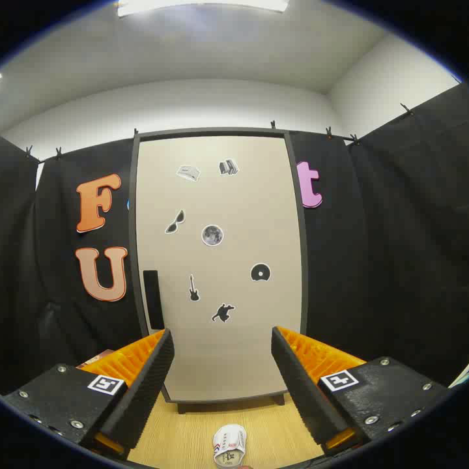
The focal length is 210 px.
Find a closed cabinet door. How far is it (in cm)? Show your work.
Pixel: (220, 260)
Edge pixels: (139, 270), (303, 265)
Apparent size = sqrt((303 - 139)**2 + (270 - 265)**2) = 164 px
Actual size ~ 34.1 cm
Distance from the camera = focal length * actual size / apparent size = 210 * 34.1 / 164 = 43.7 cm
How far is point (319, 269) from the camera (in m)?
0.973
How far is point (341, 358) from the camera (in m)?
0.083
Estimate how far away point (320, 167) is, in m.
1.012
